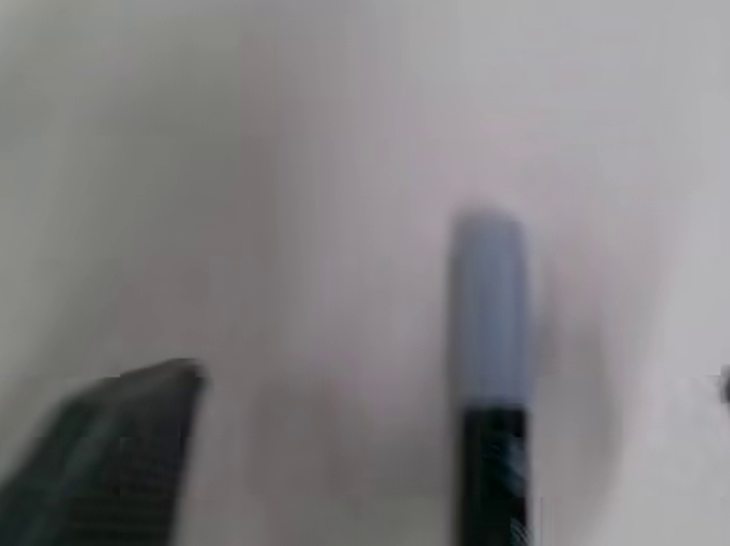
What's the camera's distance to the marker?
1: 16 inches
2: 4 inches
3: 2 inches
4: 8 inches
2
Guess how far the grey cap is from the lens.
1: 2 inches
2: 5 inches
2
